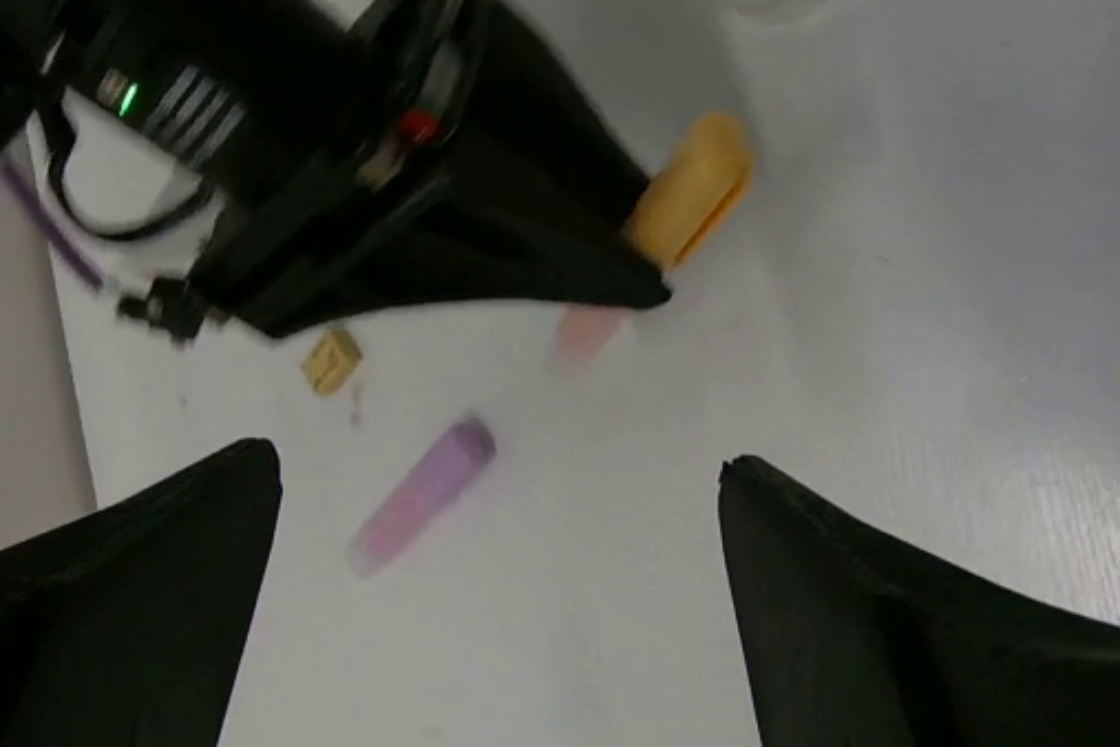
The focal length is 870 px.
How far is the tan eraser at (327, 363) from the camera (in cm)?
47.2
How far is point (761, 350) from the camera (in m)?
0.322
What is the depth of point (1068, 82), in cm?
25.5
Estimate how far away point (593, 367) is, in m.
0.367
